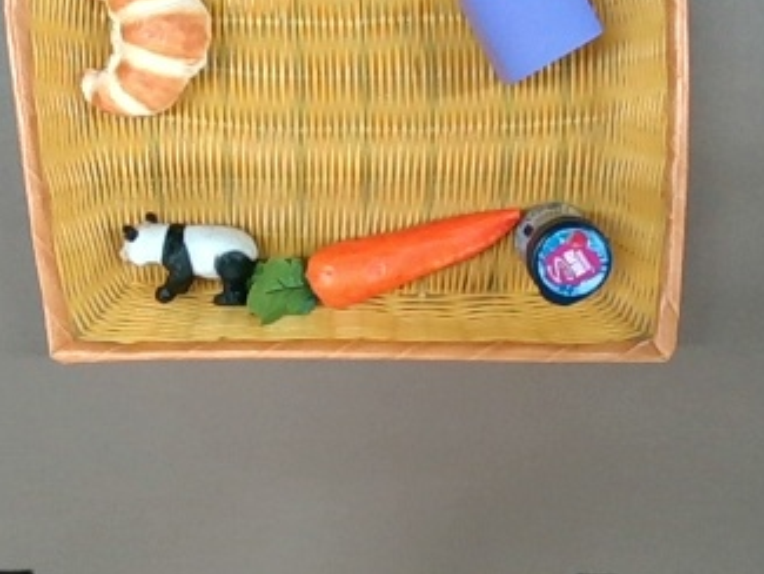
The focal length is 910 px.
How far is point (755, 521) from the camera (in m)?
0.65
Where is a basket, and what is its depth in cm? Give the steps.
Location: (346, 111)
Endpoints: (19, 129), (684, 116)
Span in pixels = √((684 − 19)² + (129 − 116)²) = 665 px
True span ≈ 39.7 cm
Distance = focal length × true span / span in pixels = 910 × 39.7 / 665 = 54.3 cm
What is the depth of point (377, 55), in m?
0.59
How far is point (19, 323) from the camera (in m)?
0.64
